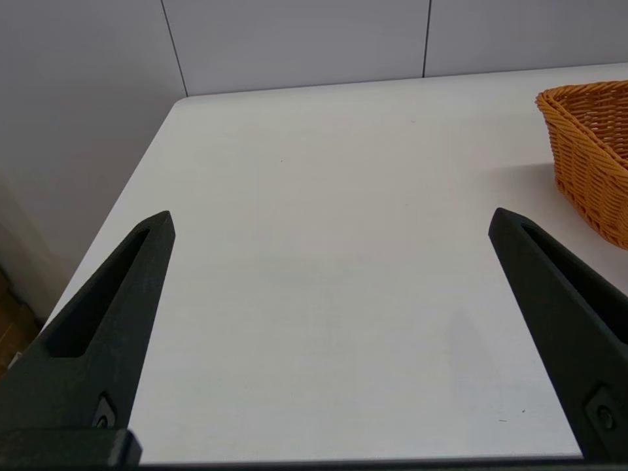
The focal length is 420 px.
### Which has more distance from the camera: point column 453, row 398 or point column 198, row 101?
Point column 198, row 101.

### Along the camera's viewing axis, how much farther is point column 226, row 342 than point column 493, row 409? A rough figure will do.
Approximately 5 cm.

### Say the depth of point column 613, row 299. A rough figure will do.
Approximately 9 cm.

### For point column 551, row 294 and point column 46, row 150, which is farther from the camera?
Point column 46, row 150.

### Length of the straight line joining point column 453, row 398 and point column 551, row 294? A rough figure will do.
Approximately 22 cm.

